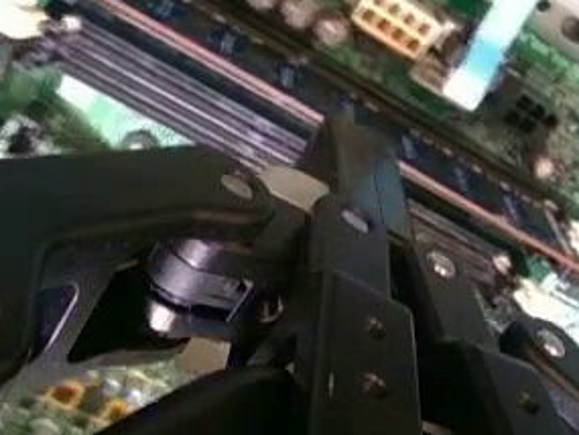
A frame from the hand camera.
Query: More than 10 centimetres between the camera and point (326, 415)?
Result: No
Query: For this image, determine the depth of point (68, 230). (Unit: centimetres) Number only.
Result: 8.6
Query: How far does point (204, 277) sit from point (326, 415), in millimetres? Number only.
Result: 37
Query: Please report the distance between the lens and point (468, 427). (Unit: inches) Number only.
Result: 3.5
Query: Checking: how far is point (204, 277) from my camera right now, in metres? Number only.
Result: 0.108
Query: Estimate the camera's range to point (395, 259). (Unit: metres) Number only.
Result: 0.123
